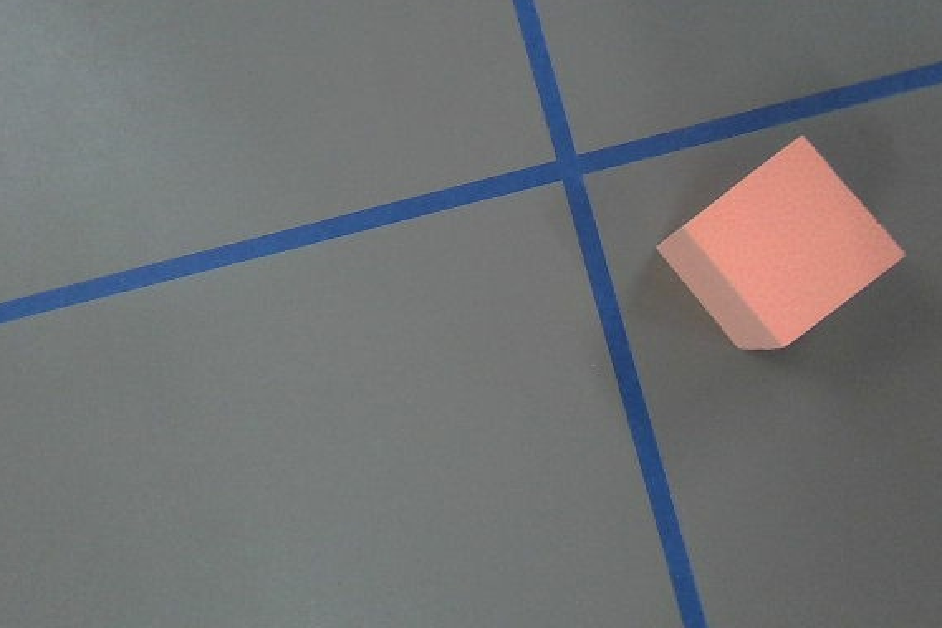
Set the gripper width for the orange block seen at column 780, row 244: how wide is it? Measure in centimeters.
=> 7.9 cm
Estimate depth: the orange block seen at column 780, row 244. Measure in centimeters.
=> 30.7 cm
